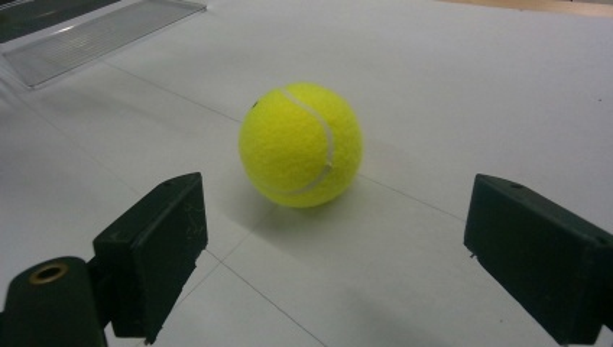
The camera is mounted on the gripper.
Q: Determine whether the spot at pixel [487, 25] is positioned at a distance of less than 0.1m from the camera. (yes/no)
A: No
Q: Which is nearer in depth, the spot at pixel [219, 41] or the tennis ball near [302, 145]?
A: The tennis ball near [302, 145]
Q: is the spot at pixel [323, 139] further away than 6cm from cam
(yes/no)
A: Yes
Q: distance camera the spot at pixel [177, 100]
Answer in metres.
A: 0.289m
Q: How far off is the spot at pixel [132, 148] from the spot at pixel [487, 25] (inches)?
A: 14.2in
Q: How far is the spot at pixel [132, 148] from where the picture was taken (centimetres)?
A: 24.6cm
